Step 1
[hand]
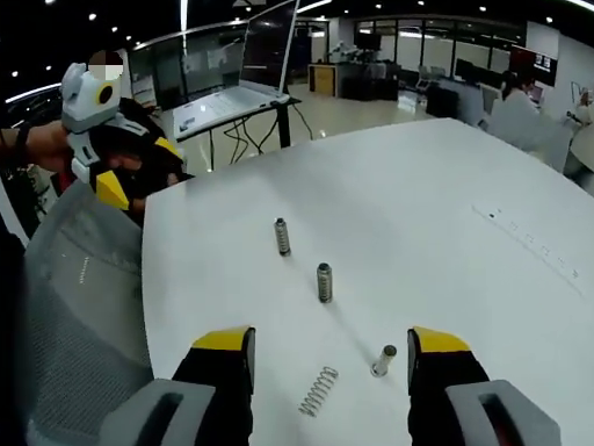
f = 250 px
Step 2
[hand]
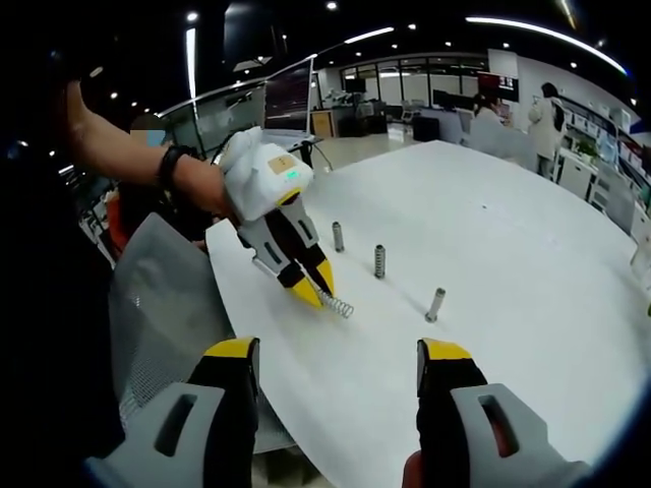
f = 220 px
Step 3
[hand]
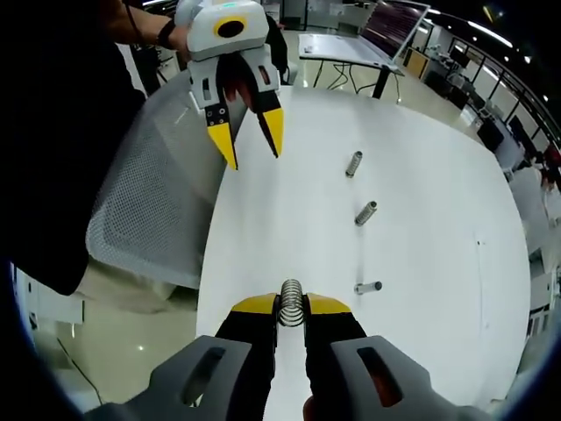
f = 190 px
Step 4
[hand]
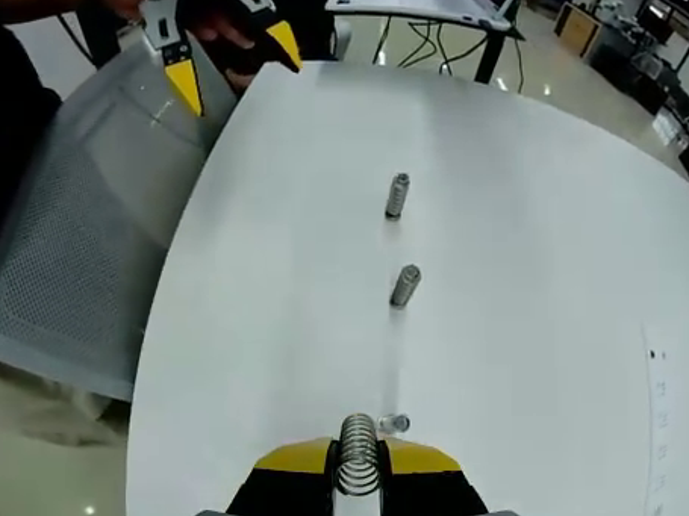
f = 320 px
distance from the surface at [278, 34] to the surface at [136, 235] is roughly 0.25 meters
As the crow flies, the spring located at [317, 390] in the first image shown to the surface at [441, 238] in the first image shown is 0.28 meters.
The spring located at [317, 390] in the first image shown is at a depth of 0.20 meters.
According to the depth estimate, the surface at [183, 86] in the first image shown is 4.85 meters from the camera.
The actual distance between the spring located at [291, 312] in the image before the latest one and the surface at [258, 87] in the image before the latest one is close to 0.19 meters.
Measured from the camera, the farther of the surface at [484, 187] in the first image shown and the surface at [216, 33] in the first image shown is the surface at [216, 33] in the first image shown.
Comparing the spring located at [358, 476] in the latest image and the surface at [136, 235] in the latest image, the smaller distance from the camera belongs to the spring located at [358, 476] in the latest image.
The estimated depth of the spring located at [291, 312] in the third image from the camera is 0.11 meters.
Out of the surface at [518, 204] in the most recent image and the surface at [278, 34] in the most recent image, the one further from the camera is the surface at [518, 204] in the most recent image.
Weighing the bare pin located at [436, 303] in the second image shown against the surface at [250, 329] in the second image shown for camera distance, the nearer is the bare pin located at [436, 303] in the second image shown.
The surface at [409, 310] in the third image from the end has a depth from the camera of 0.27 meters.
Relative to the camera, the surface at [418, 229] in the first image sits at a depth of 0.35 meters.
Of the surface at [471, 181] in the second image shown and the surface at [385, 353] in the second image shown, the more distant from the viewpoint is the surface at [471, 181] in the second image shown.
